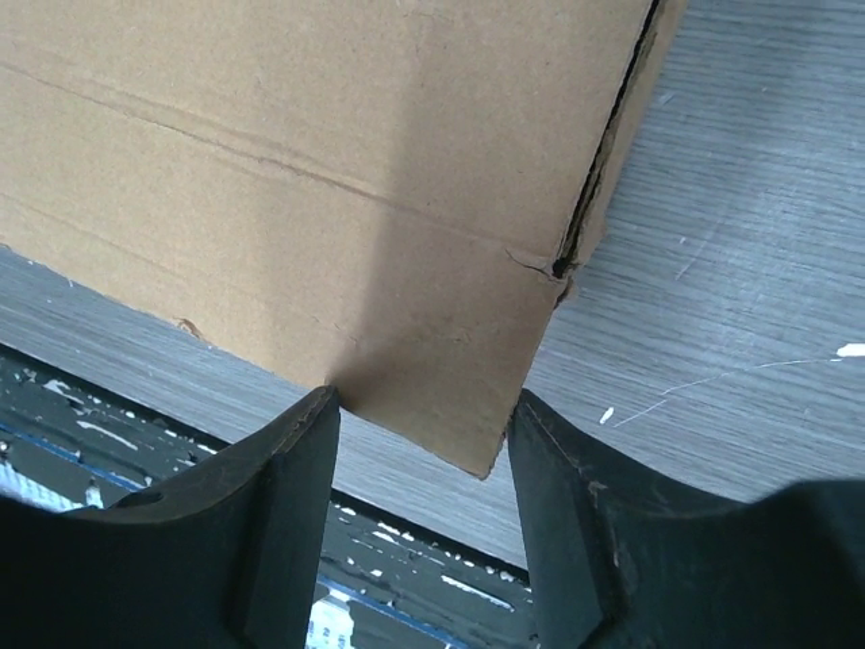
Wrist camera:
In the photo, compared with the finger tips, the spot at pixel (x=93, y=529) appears lower.
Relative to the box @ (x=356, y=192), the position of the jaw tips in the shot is lower.
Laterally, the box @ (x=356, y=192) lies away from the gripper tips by 14 millimetres left.
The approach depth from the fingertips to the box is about 25 millimetres.
